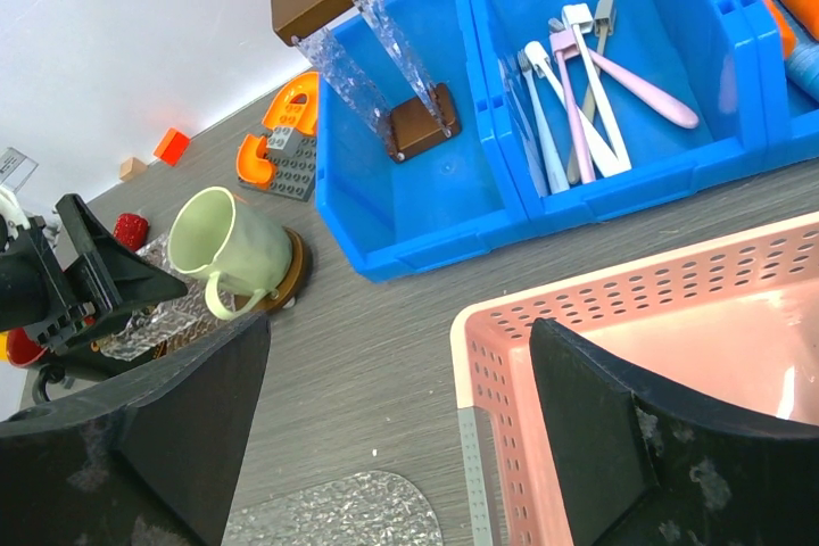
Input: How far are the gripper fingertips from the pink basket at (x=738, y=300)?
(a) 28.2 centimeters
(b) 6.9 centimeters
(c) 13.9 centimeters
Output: a
